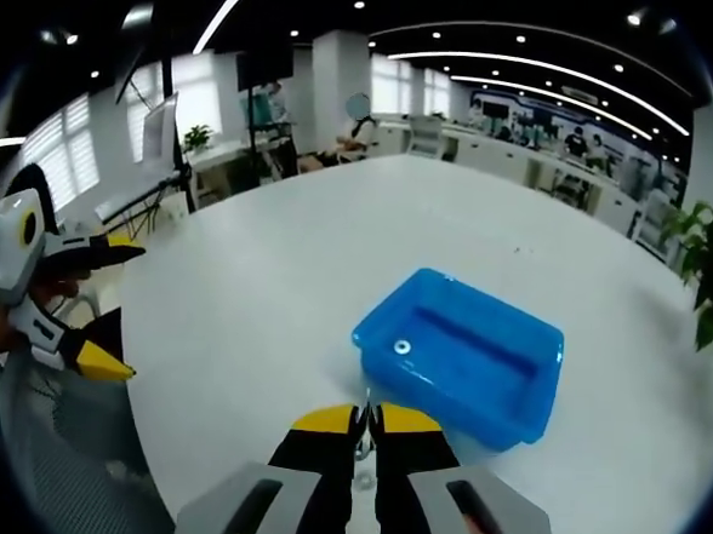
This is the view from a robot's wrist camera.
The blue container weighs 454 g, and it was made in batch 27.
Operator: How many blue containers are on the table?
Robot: Just one
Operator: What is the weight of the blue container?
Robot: The blue container weighs 454 g.
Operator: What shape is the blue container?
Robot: It is roughly rectangular with rounded corners.
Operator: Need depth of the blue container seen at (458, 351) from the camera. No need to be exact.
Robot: About 0.2 meters
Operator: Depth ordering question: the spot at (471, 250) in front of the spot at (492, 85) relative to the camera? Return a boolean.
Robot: True
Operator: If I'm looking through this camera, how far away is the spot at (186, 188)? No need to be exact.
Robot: About 0.7 meters
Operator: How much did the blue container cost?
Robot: The photo doesn't show a price, so I can't tell how much it cost.
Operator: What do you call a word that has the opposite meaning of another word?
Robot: A word with the opposite meaning is called an antonym.
